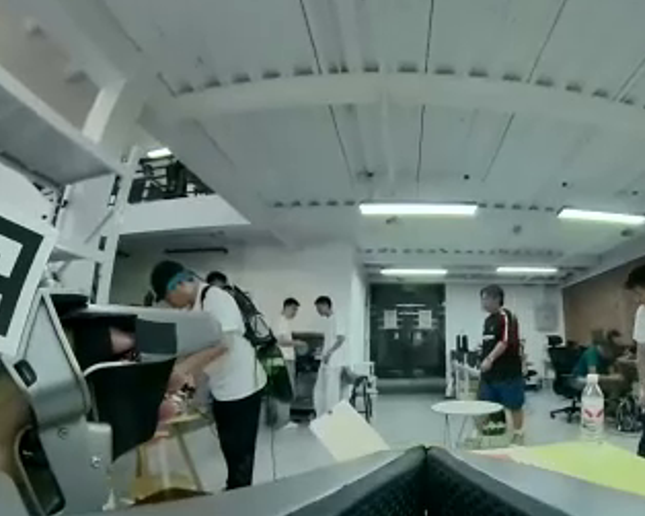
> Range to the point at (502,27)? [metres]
1.449 m.
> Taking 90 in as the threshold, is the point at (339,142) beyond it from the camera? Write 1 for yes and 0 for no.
1
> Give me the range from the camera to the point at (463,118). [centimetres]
227.6 cm.
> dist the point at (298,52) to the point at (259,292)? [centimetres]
391.0 cm.
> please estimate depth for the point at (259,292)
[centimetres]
530.2 cm.
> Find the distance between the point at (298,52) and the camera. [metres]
1.995 m.
